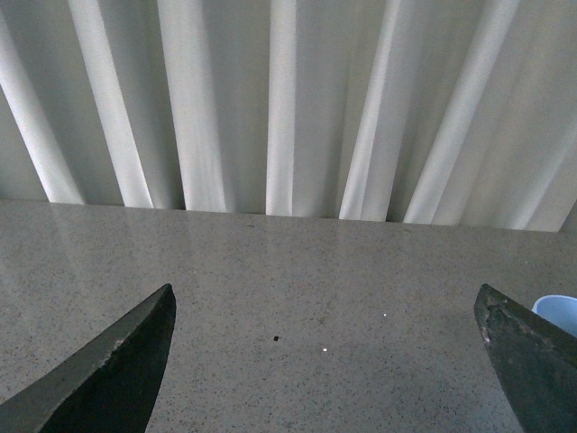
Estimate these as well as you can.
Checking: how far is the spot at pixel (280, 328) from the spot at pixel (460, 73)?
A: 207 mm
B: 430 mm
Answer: B
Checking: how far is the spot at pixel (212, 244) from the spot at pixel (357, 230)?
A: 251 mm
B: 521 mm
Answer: A
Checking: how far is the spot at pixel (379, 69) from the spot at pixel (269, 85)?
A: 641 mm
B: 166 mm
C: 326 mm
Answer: B
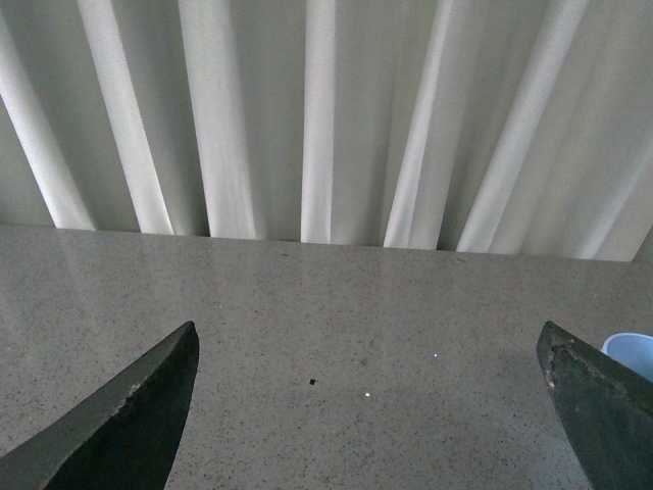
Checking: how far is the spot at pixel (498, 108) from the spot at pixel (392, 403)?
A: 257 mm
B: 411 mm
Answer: B
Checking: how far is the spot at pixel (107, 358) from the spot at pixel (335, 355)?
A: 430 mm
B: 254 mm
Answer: B
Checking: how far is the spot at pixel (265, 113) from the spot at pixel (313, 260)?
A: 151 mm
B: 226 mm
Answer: B
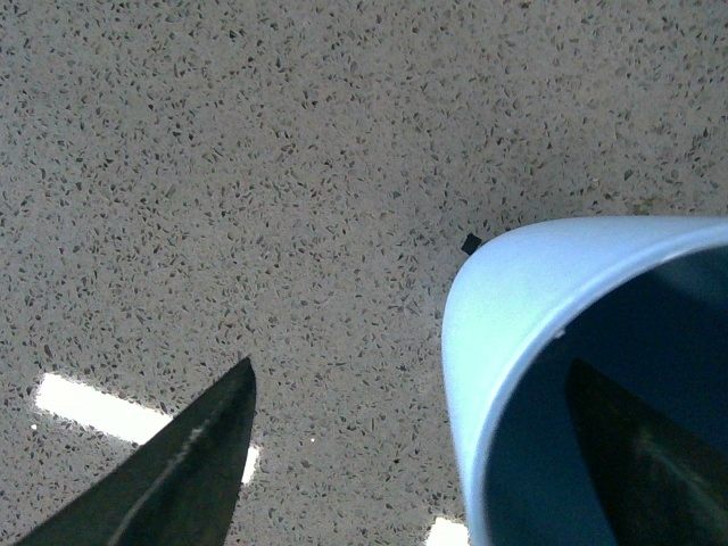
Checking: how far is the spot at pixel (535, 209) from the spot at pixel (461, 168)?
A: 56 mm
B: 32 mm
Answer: B
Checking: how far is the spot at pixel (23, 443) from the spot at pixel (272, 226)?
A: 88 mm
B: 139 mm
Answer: B
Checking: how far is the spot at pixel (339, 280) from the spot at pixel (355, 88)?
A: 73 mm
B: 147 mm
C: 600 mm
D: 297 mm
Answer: A
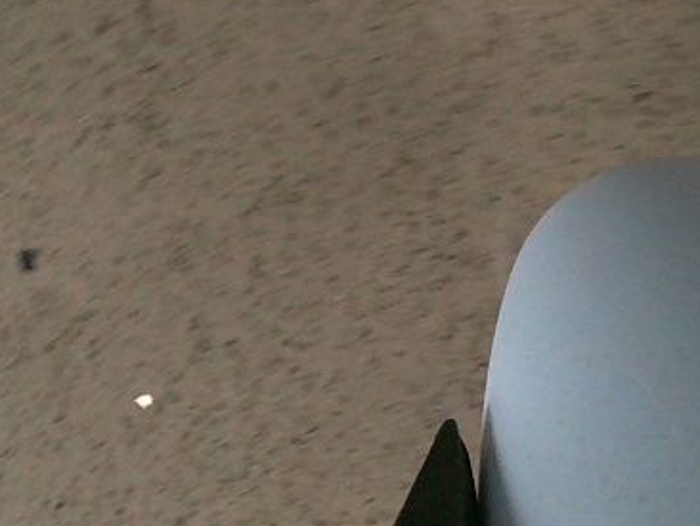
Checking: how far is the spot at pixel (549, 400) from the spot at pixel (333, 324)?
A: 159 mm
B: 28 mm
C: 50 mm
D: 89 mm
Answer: A
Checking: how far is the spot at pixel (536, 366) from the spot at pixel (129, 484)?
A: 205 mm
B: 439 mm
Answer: A
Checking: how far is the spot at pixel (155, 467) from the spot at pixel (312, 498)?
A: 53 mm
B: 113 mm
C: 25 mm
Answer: A
